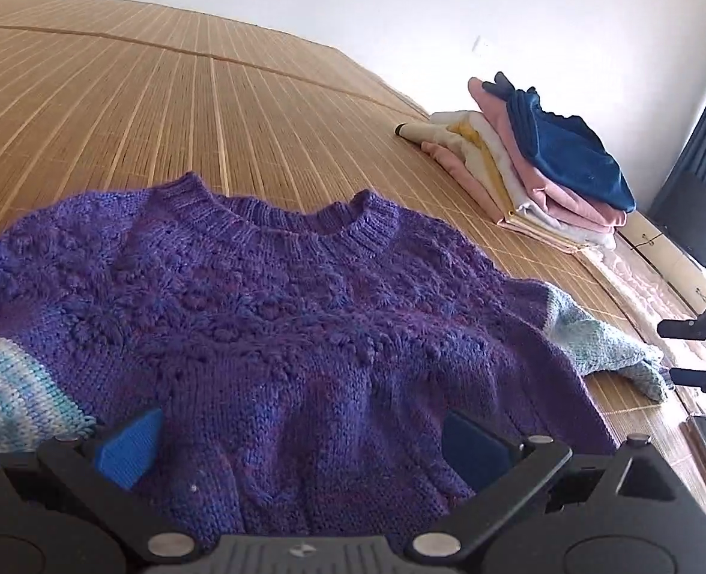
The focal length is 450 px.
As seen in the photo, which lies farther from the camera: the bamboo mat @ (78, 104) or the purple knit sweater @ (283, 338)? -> The bamboo mat.
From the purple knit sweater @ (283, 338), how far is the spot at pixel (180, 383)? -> Approximately 5.1 cm.
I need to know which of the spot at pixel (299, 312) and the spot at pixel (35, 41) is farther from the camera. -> The spot at pixel (35, 41).
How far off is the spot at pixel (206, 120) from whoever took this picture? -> Approximately 39.9 cm.
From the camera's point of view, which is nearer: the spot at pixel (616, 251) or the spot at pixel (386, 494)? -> The spot at pixel (386, 494).
